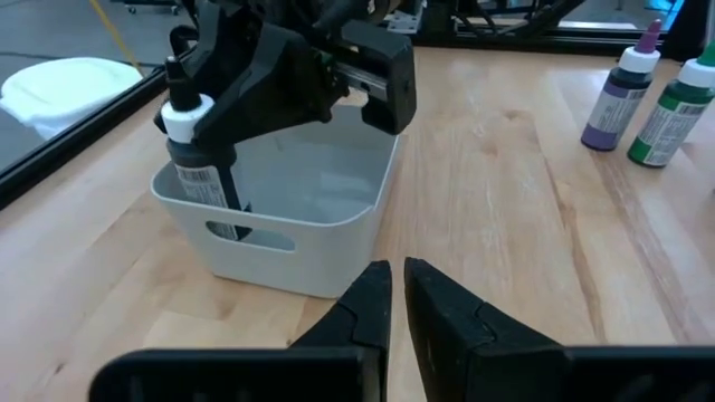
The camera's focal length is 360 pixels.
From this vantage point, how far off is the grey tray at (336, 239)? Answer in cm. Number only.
20.1
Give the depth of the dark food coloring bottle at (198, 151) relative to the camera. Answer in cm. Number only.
19.1
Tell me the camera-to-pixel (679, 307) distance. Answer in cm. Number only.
23.9
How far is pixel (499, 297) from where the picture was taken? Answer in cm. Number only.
24.8
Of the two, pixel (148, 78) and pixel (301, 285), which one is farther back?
pixel (148, 78)
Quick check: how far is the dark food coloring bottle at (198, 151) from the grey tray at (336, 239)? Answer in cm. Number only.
8.7
